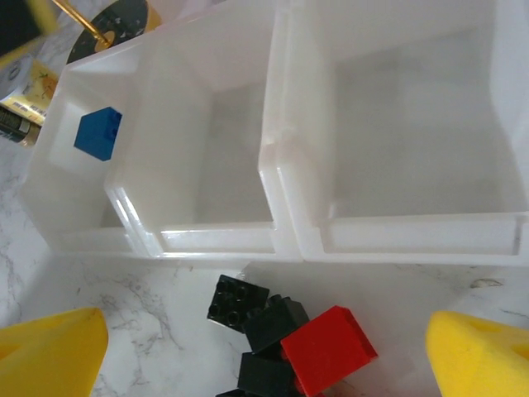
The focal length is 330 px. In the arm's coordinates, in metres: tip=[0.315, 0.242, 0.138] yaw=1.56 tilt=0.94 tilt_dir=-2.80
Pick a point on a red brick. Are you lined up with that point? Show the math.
Red brick: at (330, 350)
Spot straight below the gripper: (344, 337)
Error right in the picture ≈ -0.008 m
Error up in the picture ≈ -0.006 m
Picture right, in the arm's axes = (cos(yaw), sin(yaw)) = (cos(1.56), sin(1.56)) = (0.011, 1.000)
Picture up, in the arm's axes = (-sin(yaw), cos(yaw)) = (-1.000, 0.011)
Move = error right × picture right + error up × picture up = -0.008 × (0.011, 1.000) + (-0.006) × (-1.000, 0.011) = (0.006, -0.008) m
Target = tip + move = (0.315, 0.242) + (0.006, -0.008) = (0.321, 0.234) m
Length of the move = √(0.006² + (-0.008)²) = 0.010 m
Lined up (within 0.02 m)? 0.010 < 0.02, so yes
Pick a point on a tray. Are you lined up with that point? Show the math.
Tray: at (281, 240)
Spot straight below the gripper: (344, 337)
Error right in the picture ≈ -0.030 m
Error up in the picture ≈ 0.054 m
Picture right, in the arm's axes = (cos(yaw), sin(yaw)) = (cos(1.56), sin(1.56)) = (0.011, 1.000)
Picture up, in the arm's axes = (-sin(yaw), cos(yaw)) = (-1.000, 0.011)
Move = error right × picture right + error up × picture up = -0.030 × (0.011, 1.000) + 0.054 × (-1.000, 0.011) = (-0.054, -0.029) m
Target = tip + move = (0.315, 0.242) + (-0.054, -0.029) = (0.261, 0.213) m
Length of the move = √((-0.054)² + (-0.029)²) = 0.061 m
Lined up (within 0.02 m)? 0.061 ≥ 0.02, so no
